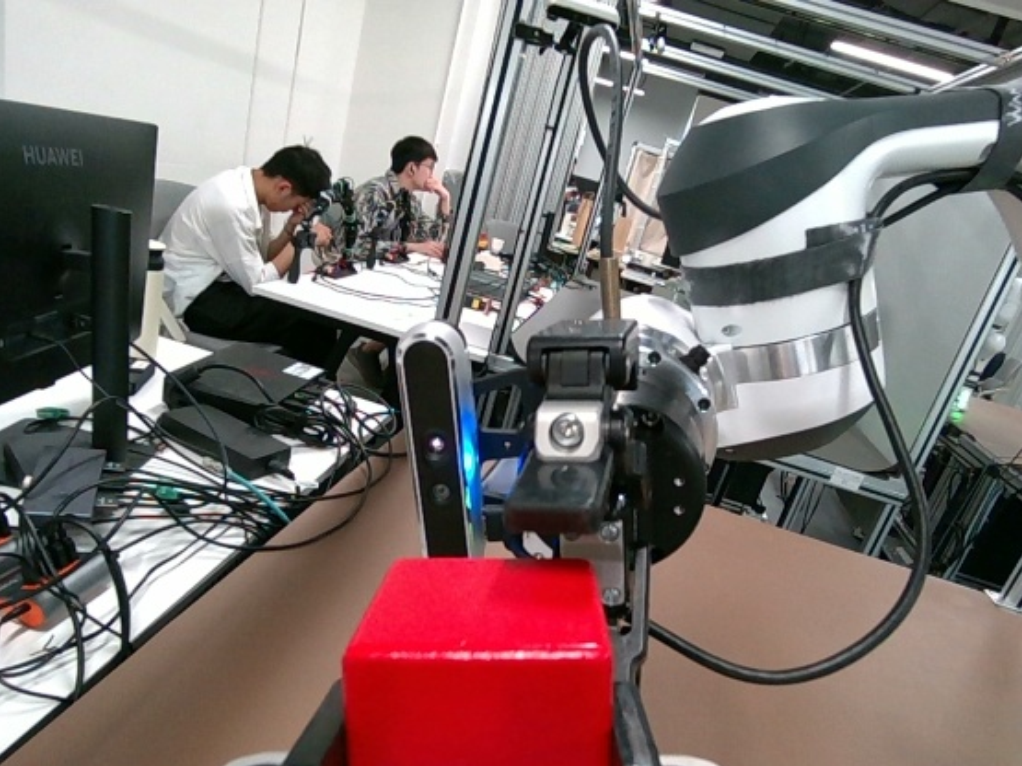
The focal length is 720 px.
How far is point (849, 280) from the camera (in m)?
0.341
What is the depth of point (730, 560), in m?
1.215
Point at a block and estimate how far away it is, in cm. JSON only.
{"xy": [479, 715], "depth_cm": 12.8}
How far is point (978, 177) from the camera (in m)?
0.355
